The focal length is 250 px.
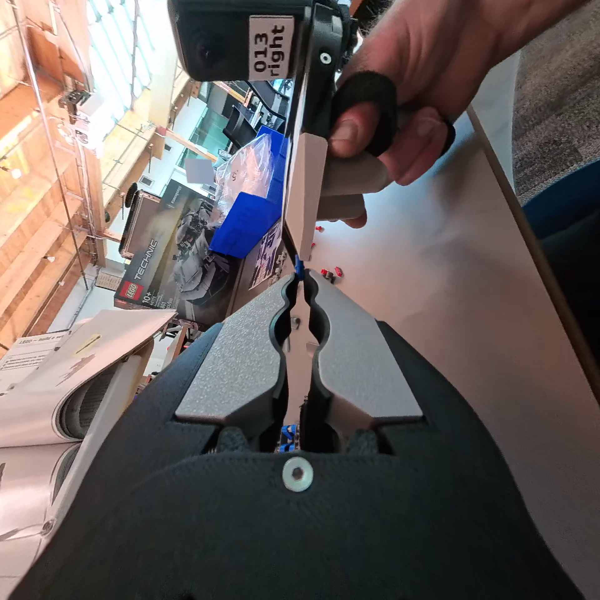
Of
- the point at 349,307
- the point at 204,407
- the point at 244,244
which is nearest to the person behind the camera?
the point at 204,407

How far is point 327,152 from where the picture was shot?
140 millimetres

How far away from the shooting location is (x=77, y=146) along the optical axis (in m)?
4.304

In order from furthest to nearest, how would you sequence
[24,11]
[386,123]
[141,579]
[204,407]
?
[24,11] → [386,123] → [204,407] → [141,579]

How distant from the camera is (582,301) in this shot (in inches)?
7.19

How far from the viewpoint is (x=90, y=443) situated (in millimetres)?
304

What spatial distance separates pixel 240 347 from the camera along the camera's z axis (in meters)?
0.084

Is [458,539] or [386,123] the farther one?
[386,123]

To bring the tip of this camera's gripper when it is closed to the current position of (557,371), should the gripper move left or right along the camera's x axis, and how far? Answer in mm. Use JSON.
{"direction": "right", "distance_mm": 113}

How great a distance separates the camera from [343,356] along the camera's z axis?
0.264 feet

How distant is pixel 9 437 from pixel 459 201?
55.6cm

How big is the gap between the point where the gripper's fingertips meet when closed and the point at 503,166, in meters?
1.226

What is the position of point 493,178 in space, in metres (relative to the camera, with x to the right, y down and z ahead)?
(0.128, -0.080, 0.166)

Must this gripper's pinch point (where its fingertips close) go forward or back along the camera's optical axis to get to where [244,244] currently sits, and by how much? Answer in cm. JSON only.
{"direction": "forward", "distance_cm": 53.7}

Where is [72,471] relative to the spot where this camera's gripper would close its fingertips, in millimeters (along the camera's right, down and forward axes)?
(-258, 209, 133)

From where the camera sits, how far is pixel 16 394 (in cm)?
36.6

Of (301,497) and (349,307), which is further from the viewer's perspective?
(349,307)

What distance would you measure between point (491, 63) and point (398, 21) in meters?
0.071

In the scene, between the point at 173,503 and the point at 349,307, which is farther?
the point at 349,307

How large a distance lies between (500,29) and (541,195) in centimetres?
60.2

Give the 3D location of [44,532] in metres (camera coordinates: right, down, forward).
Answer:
(-0.259, 0.236, 0.255)

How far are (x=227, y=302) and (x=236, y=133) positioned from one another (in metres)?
2.055

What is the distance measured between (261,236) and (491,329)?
578 millimetres

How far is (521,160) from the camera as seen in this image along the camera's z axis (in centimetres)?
91.8

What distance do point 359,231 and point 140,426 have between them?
0.266 metres

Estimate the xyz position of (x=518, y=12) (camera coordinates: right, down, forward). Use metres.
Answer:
(0.123, -0.161, 0.141)

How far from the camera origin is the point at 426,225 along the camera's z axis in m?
0.202
